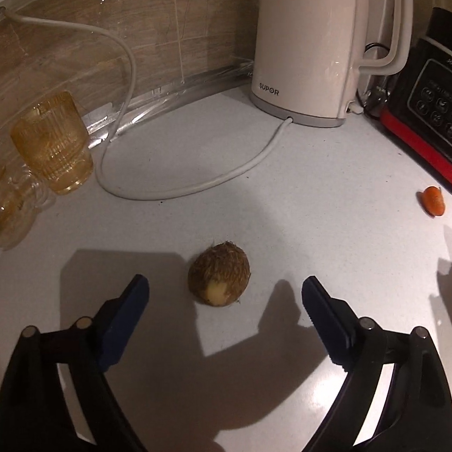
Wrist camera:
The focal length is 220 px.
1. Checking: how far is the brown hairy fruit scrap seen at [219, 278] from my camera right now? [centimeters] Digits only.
10.7
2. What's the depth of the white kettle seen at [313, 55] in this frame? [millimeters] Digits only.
167
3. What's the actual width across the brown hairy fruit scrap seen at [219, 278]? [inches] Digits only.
1.2
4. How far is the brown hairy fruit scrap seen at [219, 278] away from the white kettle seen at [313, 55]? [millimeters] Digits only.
241
